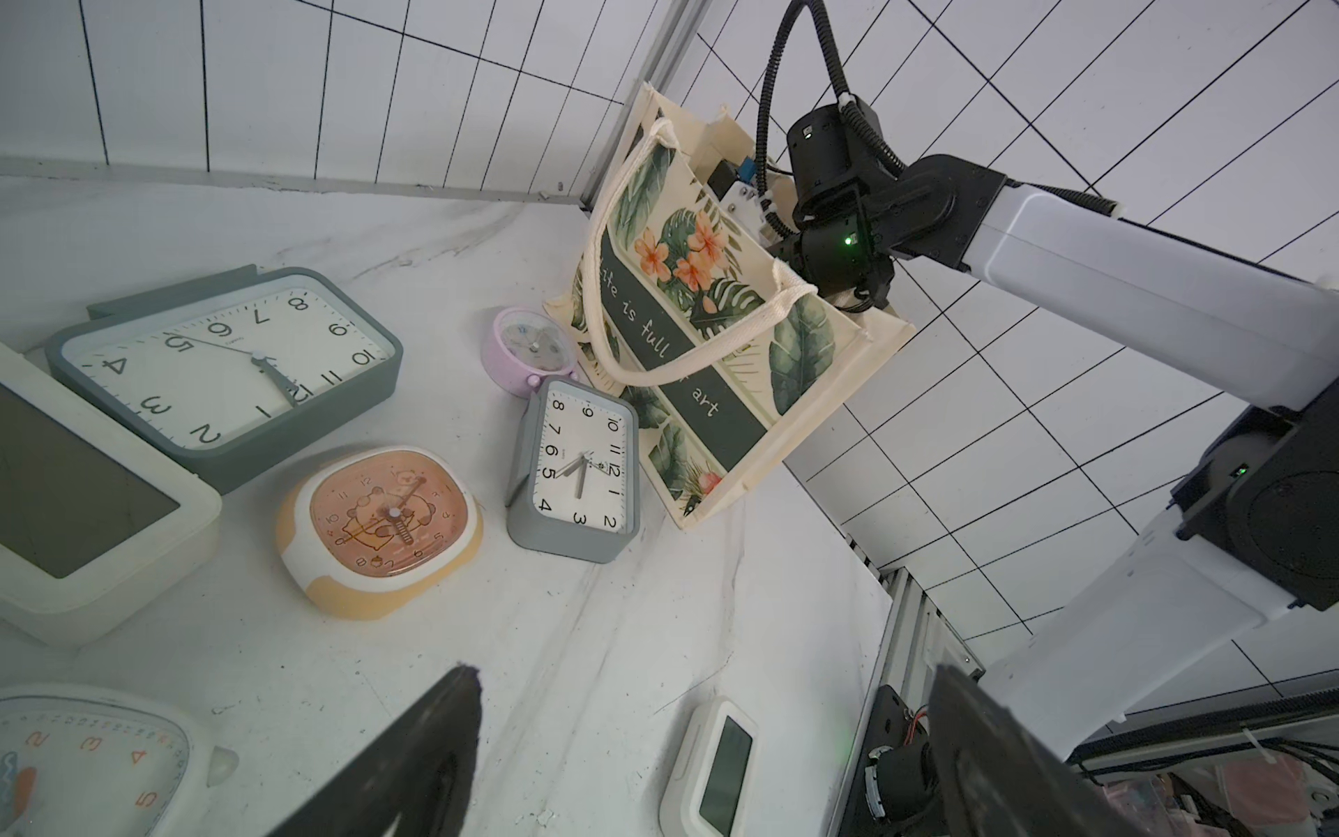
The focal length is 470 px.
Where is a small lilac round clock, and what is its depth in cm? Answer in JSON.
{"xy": [527, 353], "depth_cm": 43.8}
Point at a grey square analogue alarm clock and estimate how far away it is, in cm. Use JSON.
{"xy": [574, 510], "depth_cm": 36.6}
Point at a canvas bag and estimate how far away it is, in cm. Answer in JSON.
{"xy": [718, 344], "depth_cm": 36.3}
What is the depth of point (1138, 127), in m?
0.437
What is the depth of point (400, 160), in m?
0.514
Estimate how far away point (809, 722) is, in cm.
43.7
